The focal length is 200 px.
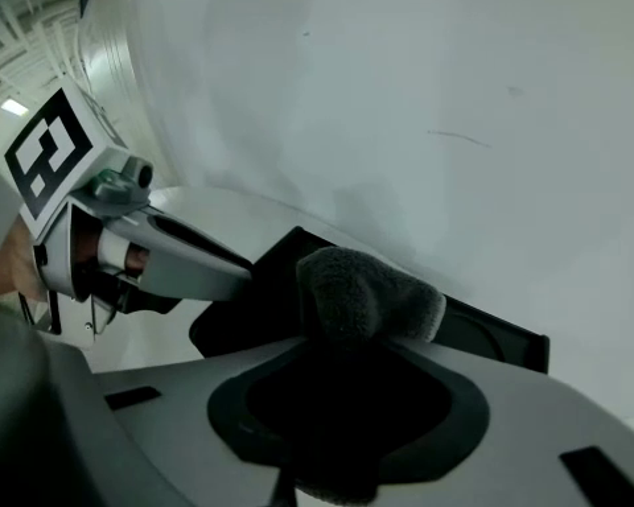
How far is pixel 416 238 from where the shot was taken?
0.773 feet

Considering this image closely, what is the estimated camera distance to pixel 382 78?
0.450ft

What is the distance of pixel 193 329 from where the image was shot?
0.477 feet

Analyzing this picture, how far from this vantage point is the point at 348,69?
0.148m

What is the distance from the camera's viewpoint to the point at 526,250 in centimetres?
14.5

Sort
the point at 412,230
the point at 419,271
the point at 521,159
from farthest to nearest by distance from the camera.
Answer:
the point at 419,271 → the point at 412,230 → the point at 521,159

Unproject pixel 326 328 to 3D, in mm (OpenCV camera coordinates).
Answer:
(4, 38, 100)

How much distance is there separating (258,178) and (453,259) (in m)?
0.358

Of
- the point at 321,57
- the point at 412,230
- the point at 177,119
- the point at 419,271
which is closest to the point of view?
the point at 321,57

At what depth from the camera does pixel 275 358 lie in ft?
0.255

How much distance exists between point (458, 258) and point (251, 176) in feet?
1.260

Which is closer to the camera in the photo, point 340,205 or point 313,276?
point 313,276

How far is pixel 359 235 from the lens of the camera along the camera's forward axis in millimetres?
302

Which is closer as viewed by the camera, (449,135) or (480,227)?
(449,135)

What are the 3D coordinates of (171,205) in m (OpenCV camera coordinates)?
(-0.414, -0.125, 0.500)

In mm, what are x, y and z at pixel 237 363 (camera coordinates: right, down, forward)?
(-31, 42, 71)

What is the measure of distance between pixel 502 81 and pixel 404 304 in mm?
184

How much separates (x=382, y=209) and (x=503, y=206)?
0.141 m

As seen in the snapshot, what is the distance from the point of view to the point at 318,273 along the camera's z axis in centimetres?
10.9

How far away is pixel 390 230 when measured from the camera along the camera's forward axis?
25.7 centimetres

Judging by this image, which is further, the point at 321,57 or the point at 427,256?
the point at 427,256

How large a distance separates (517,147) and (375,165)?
0.145 meters

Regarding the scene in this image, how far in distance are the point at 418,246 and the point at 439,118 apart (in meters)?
0.160
